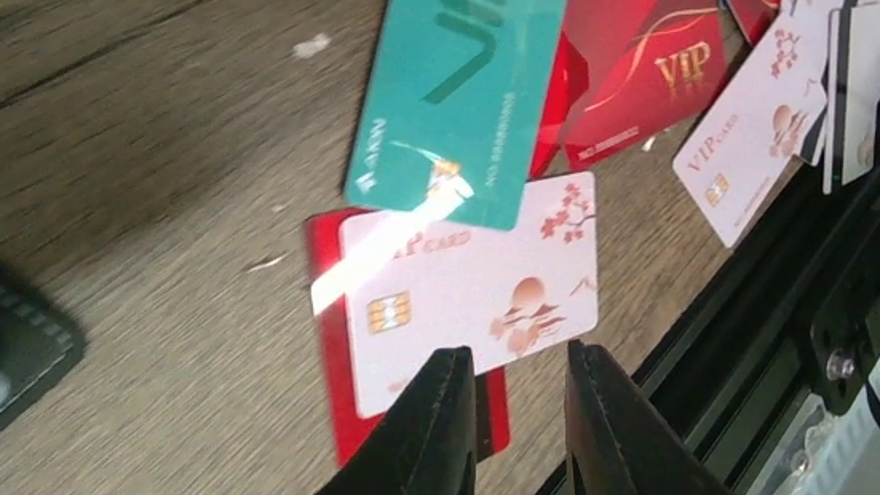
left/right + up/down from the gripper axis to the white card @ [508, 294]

left 0.1 inches / down 1.8 inches

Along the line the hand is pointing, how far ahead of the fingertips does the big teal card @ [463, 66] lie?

3.7 inches

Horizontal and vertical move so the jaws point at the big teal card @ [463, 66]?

left 0.6 inches / up 0.9 inches

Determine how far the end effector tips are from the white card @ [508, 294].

3.7 inches

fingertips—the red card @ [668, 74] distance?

6.0 inches

